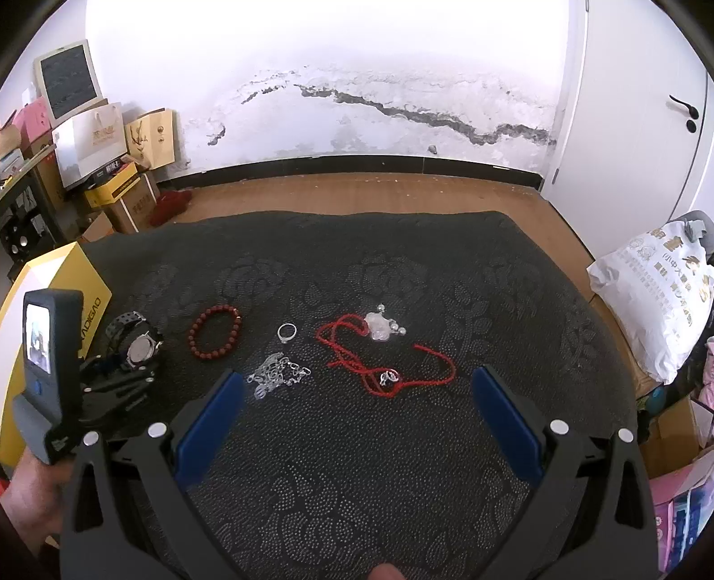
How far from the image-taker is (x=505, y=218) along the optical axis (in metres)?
0.407

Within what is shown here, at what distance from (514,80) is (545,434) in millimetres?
1700

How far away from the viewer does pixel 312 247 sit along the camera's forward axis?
0.348 metres

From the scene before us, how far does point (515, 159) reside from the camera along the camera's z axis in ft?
4.414

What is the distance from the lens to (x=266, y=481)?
16.9 cm

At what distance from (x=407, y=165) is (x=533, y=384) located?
4.806ft

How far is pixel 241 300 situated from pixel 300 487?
8.05 inches

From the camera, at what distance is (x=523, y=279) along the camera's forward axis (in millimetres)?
310

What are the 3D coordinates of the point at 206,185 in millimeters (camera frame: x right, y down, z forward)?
(-953, -664, 1467)

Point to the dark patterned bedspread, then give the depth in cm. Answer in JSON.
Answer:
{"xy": [403, 277], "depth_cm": 31.2}

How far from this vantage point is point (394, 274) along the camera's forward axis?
1.036 feet

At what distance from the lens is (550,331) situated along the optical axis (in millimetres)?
256

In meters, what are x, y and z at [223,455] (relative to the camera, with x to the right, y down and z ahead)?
(-0.112, 0.138, 0.180)

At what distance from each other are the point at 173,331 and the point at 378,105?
55.19 inches

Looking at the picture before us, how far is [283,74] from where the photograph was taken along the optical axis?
3.403 feet

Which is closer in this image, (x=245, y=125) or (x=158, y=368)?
(x=158, y=368)

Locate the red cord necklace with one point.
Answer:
(360, 366)

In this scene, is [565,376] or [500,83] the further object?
[500,83]

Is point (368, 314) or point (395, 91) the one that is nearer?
point (368, 314)
